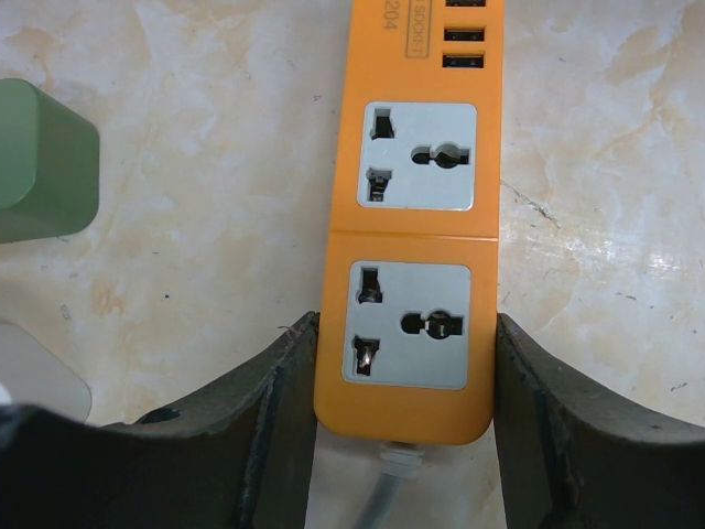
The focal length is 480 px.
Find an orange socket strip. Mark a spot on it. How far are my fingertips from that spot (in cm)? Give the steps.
Where the fingertips would meet: pixel (406, 326), depth: about 14.9 cm
Orange socket strip: pixel (426, 43), depth: about 14.6 cm
Forward = object depth - fingertip depth = 14.6 - 14.9 = -0.3 cm
Right of the fingertips: about 0.6 cm
Down from the fingertips: about -8.8 cm
Distance = sqrt(forward^2 + right^2 + down^2) = sqrt((-0.3)^2 + 0.6^2 + (-8.8)^2) = 8.8 cm
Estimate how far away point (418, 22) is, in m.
0.15
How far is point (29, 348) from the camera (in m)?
0.16
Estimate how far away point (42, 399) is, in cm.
14.0
